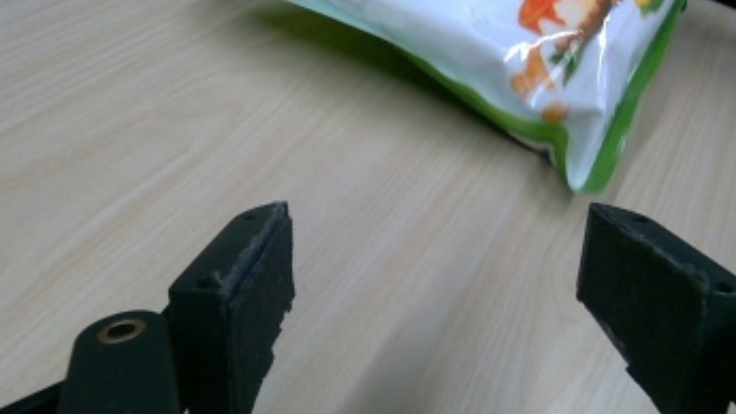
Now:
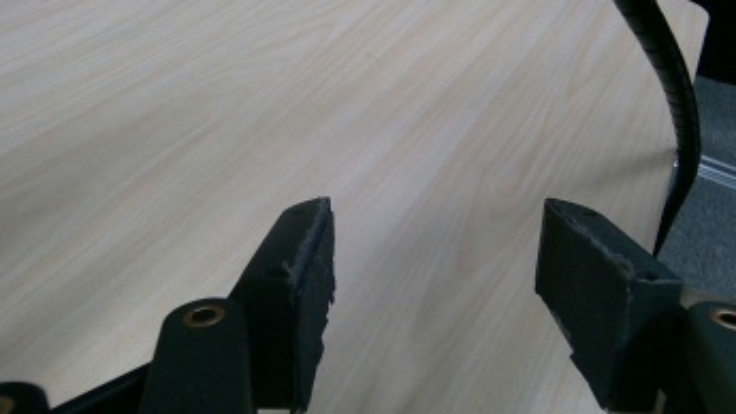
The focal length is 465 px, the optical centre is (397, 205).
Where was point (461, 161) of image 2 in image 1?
[517, 233]
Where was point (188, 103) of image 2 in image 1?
[163, 121]
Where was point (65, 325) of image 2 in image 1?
out of view
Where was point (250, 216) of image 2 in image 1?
hidden
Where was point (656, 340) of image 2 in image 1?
on the gripper
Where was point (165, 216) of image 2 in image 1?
[122, 303]
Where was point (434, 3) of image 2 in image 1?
out of view
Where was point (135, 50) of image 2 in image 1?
[95, 35]
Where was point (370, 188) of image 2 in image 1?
[402, 270]
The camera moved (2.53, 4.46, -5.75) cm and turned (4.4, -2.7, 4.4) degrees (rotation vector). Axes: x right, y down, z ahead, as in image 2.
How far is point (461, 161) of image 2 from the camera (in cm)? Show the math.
Match in image 1: (517, 233)
Lens distortion: small
Without the rotation = (517, 233) rotated by (-4.4, 2.7, -4.4) degrees = (545, 259)
Disparity in y = 259 − 161 = 98 px
Pixels from centre = 259 − 205 = 54 px
Depth = (focal length × move down − pixels from centre × move ahead) ÷ disparity = (465 × 4.46 − 54 × (-5.75)) ÷ 98 = (2073.9 − (-310.5)) ÷ 98 = 2384.4 ÷ 98 = 24.3 cm
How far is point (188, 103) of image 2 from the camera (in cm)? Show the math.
Match in image 1: (163, 121)
Lens distortion: small
Without the rotation = (163, 121) rotated by (-4.4, 2.7, -4.4) degrees = (188, 176)
Disparity in y = 176 − 103 = 73 px
Pixels from centre = 176 − 205 = -29 px
Depth = (focal length × move down − pixels from centre × move ahead) ÷ disparity = (465 × 4.46 − (-29) × (-5.75)) ÷ 73 = (2073.9 − 166.75) ÷ 73 = 1907.15 ÷ 73 = 26.1 cm
